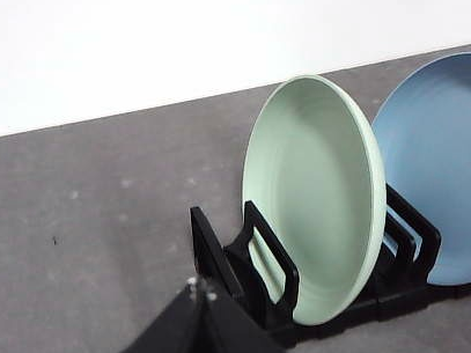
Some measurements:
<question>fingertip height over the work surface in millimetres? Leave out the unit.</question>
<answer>263</answer>
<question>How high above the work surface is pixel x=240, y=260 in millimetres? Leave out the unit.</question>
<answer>25</answer>
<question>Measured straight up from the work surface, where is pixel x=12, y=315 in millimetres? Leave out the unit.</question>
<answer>0</answer>
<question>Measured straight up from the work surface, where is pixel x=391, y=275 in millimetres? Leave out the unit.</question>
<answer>24</answer>
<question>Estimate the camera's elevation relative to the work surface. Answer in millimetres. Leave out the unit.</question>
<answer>364</answer>
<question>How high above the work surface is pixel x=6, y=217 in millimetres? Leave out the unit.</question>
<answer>0</answer>
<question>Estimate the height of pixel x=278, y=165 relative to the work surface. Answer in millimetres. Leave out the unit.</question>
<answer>87</answer>
